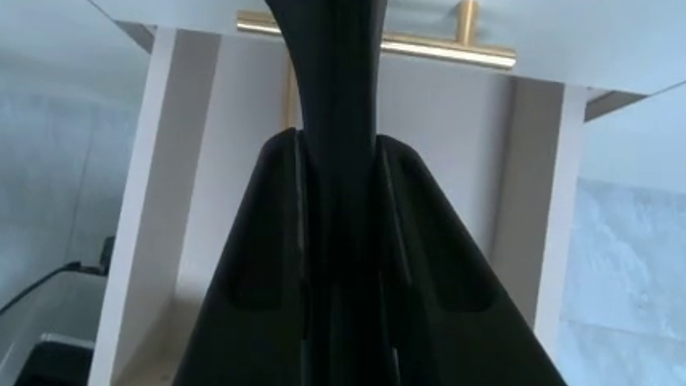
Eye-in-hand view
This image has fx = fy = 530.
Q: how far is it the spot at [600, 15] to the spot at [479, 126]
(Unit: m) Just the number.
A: 0.305
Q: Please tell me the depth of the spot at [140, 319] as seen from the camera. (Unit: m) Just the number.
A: 0.465
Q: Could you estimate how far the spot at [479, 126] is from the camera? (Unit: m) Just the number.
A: 0.595
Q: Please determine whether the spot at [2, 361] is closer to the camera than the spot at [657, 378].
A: yes
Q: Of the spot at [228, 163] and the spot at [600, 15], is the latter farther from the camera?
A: no
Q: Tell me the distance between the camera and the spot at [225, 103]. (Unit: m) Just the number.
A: 0.570
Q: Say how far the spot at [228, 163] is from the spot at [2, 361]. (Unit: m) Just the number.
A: 0.450
